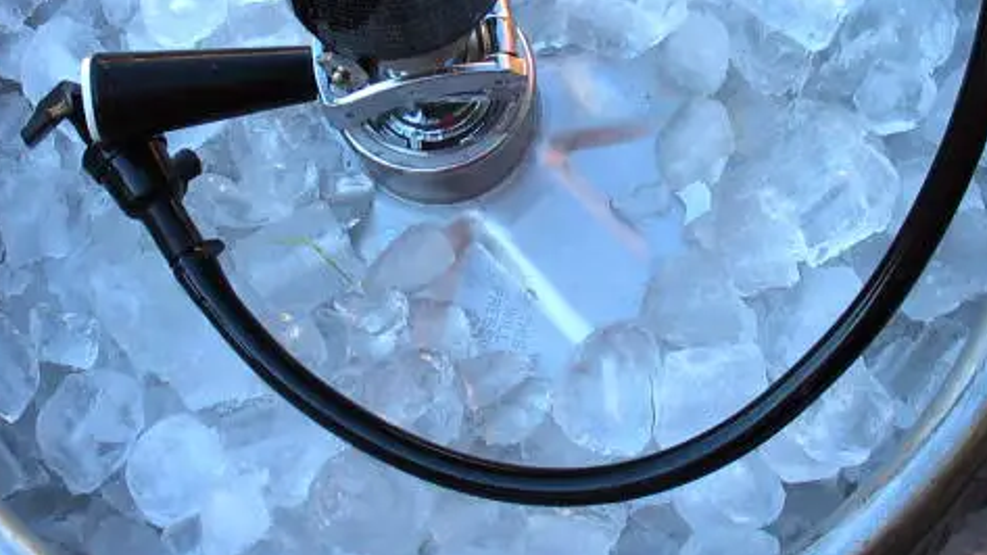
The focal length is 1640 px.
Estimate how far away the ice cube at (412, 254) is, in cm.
80.2
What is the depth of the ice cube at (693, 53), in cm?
83.3
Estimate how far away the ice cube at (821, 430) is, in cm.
74.1
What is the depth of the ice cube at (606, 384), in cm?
75.6
